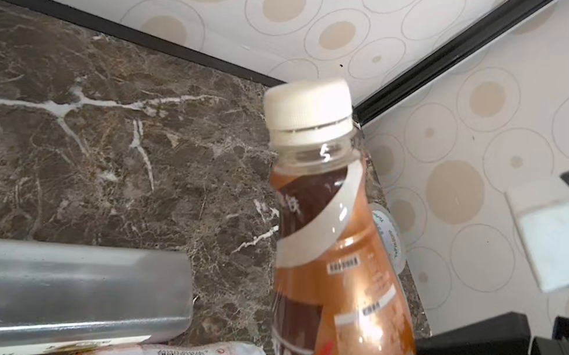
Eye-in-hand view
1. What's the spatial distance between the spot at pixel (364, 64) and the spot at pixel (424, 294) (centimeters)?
Roughly 39.9 cm.
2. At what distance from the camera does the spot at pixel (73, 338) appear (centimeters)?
Roughly 24.9 cm.
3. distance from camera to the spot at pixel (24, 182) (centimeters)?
Roughly 31.1 cm.
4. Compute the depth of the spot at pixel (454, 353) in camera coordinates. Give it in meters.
Roughly 0.184 m.
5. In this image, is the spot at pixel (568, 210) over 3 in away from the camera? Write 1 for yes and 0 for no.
1
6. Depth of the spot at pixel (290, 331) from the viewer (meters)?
Roughly 0.152 m.
